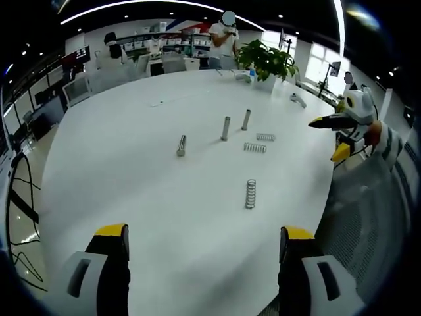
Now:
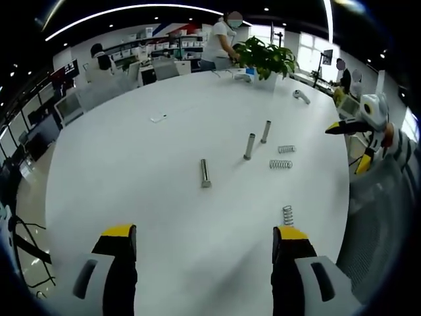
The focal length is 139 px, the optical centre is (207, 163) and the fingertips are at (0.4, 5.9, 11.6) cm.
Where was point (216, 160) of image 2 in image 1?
[195, 138]
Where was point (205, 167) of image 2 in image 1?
[183, 141]
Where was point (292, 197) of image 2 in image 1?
[260, 175]
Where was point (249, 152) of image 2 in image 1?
[225, 134]
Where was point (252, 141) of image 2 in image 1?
[228, 123]
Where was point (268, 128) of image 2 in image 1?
[248, 116]
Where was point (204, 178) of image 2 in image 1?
[180, 148]
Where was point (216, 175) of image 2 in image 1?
[192, 148]
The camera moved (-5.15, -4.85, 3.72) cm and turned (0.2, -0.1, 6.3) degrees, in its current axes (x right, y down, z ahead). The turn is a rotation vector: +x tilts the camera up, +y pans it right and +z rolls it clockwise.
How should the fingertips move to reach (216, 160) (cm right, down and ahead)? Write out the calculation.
In image 1: (195, 138)
Lens distortion: small
Corrected for the turn = (195, 138) rotated by (-0.2, 0.1, -6.3) degrees = (193, 140)
Disparity in x = 193 − 216 = -23 px
Pixels from centre = 193 − 207 = -14 px
Depth = (focal length × move right − pixels from centre × move ahead) ÷ disparity = (139 × (-5.15) − (-14) × 3.72) ÷ (-23) = (-715.85 − (-52.08)) ÷ (-23) = -663.77 ÷ (-23) = 28.9 cm
Right of the camera = (x − centre x) × depth ÷ focal length = (216 − 207) × 28.9 ÷ 139 = 1.9 cm
Down from the camera = (y − centre y) × depth ÷ focal length = (160 − 163) × 28.9 ÷ 139 = -0.6 cm
Offset = (right, down, depth) − fingertips = (1.9, -0.6, 28.9) − (0.4, 5.9, 11.6) = (1.5, -6.5, 17.3) cm
Would closing now pinch that exact spot? no
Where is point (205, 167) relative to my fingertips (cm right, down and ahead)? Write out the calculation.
In image 1: (183, 141)
Lens distortion: small
Corrected for the turn = (183, 141) rotated by (-0.2, 0.1, -6.3) degrees = (181, 144)
Disparity in x = 181 − 205 = -24 px
Pixels from centre = 181 − 207 = -26 px
Depth = (focal length × move right − pixels from centre × move ahead) ÷ disparity = (139 × (-5.15) − (-26) × 3.72) ÷ (-24) = (-715.85 − (-96.72)) ÷ (-24) = -619.13 ÷ (-24) = 25.8 cm
Right of the camera = (x − centre x) × depth ÷ focal length = (205 − 207) × 25.8 ÷ 139 = -0.4 cm
Down from the camera = (y − centre y) × depth ÷ focal length = (167 − 163) × 25.8 ÷ 139 = 0.7 cm
Offset = (right, down, depth) − fingertips = (-0.4, 0.7, 25.8) − (0.4, 5.9, 11.6) = (-0.8, -5.2, 14.2) cm
Would closing now pinch that exact spot? no
